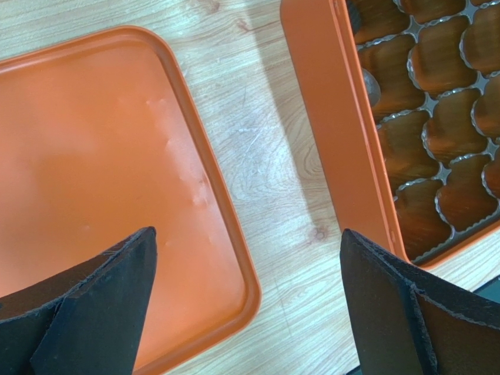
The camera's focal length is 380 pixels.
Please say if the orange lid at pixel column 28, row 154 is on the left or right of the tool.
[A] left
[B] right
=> [A] left
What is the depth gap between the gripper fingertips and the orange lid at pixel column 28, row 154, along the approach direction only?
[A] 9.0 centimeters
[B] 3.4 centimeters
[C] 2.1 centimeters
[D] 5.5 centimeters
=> [D] 5.5 centimeters
